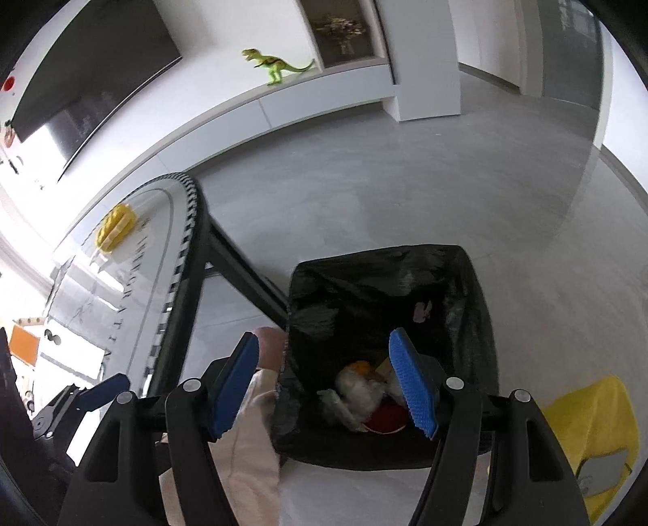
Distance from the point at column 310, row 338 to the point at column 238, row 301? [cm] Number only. 43.4
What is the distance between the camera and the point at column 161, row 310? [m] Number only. 0.215
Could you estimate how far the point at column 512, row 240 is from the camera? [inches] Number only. 23.1
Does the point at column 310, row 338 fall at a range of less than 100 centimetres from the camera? yes
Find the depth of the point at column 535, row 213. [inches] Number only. 23.8
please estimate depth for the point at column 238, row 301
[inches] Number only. 30.6
